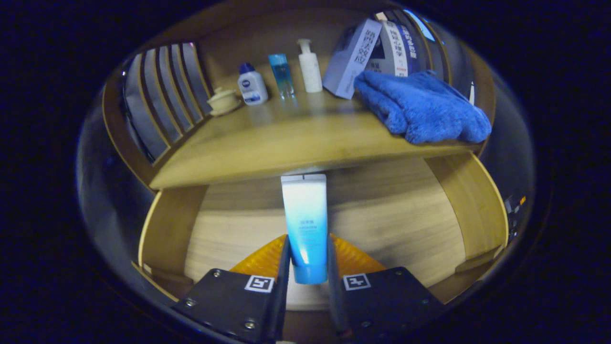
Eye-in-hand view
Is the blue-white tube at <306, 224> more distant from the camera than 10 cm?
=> Yes.
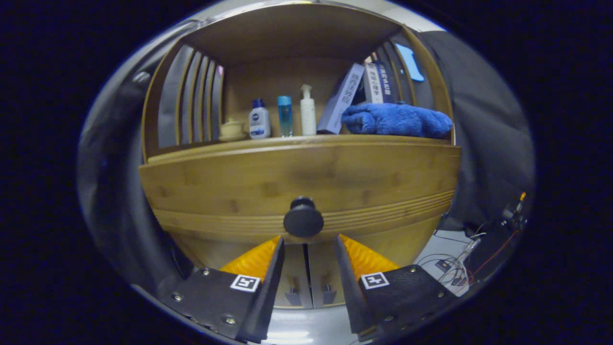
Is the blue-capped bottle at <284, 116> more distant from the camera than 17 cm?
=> Yes.
